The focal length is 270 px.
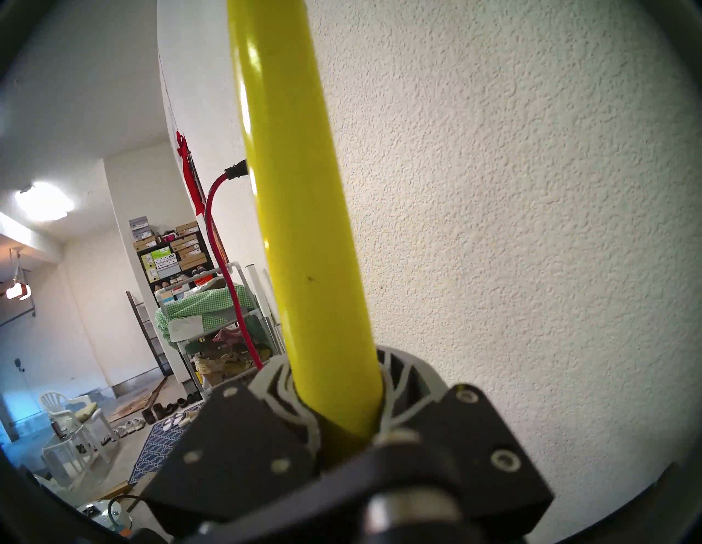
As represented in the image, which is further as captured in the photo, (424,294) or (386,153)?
(424,294)

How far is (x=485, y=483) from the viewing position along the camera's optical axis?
0.154 feet

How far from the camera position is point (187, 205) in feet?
10.075

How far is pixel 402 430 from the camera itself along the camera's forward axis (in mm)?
63

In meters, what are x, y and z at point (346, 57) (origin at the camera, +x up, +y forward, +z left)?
(0.183, 0.214, 0.001)

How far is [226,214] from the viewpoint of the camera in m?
0.978

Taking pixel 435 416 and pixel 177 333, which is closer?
pixel 435 416

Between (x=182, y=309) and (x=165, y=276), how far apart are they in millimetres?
2437

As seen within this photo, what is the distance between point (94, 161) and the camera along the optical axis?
271.7cm

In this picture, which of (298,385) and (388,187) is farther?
(388,187)

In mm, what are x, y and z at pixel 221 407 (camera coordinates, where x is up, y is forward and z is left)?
(-40, 71, 36)

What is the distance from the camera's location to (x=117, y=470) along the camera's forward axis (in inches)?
63.64

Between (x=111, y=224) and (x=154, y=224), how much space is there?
2.078 metres

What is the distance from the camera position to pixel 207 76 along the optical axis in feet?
2.035

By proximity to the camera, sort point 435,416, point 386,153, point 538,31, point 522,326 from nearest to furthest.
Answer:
point 435,416 → point 538,31 → point 522,326 → point 386,153

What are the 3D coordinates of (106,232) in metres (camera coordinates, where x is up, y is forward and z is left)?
(0.587, 3.926, 4.067)

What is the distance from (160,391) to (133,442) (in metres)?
1.524

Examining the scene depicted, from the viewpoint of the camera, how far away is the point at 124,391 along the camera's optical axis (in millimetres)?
3840

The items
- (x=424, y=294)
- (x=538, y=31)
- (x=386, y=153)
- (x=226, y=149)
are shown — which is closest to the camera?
(x=538, y=31)

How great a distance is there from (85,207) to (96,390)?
3.045 metres

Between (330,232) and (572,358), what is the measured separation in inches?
6.92

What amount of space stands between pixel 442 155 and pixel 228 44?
508 mm

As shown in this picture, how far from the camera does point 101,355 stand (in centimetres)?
374.2
